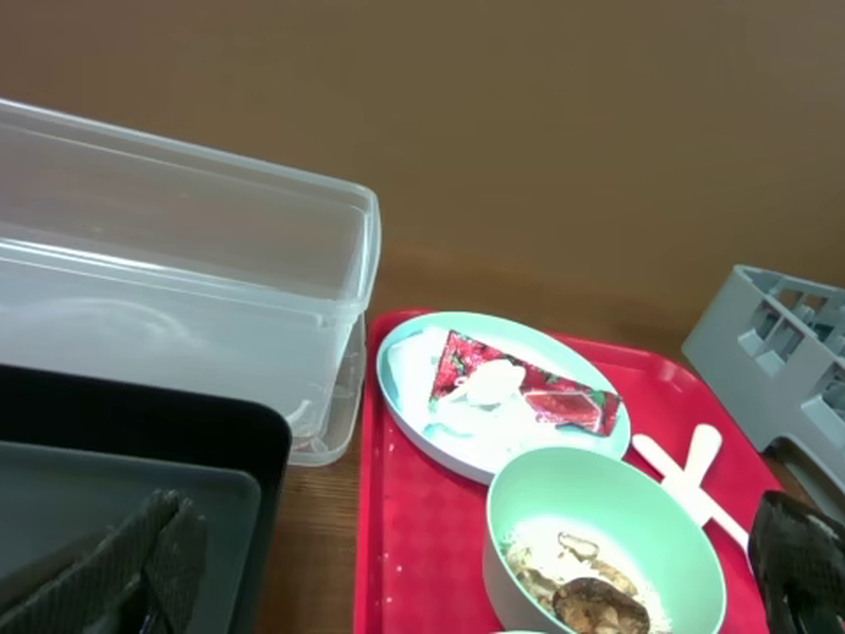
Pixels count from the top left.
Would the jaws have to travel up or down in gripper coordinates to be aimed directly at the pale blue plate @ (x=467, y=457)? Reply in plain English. In the end effector's frame, pointing straight at the pale blue plate @ (x=467, y=457) requires the gripper to move down.
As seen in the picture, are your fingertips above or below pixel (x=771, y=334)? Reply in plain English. In the picture, the fingertips are below pixel (x=771, y=334).
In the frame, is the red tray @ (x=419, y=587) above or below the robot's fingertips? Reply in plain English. The red tray @ (x=419, y=587) appears below the robot's fingertips in the frame.
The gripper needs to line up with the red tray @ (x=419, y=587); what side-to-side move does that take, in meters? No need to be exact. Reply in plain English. To line the gripper up with the red tray @ (x=419, y=587), it needs to move 0.03 meters left.
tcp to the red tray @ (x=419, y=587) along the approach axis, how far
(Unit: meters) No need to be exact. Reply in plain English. The approach-axis offset between the TCP and the red tray @ (x=419, y=587) is 0.12 meters.
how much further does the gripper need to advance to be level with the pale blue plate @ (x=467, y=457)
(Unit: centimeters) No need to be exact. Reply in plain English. Along the tool axis, the pale blue plate @ (x=467, y=457) sits beyond the tool tip by 20 centimeters.
